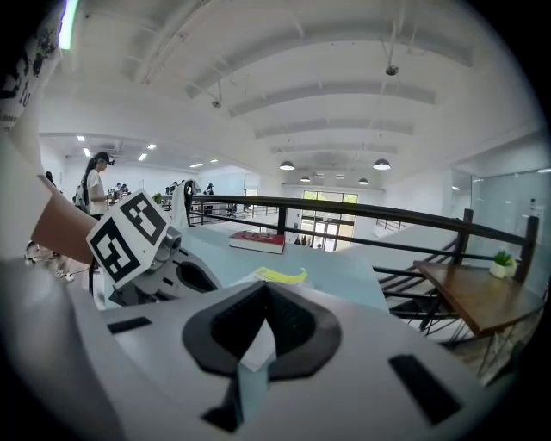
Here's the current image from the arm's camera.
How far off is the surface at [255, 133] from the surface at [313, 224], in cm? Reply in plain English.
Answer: Around 548 centimeters, point to point.
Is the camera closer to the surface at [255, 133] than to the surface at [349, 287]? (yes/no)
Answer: no
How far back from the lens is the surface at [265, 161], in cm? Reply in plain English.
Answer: Around 520 centimeters.
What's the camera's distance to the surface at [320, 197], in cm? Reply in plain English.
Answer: 615 centimeters or so.
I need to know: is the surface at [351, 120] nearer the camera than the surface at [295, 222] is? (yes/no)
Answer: yes
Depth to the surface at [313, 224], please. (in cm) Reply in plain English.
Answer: It's about 725 centimeters away.
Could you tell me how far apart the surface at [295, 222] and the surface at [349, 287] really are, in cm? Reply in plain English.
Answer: Approximately 725 centimeters.
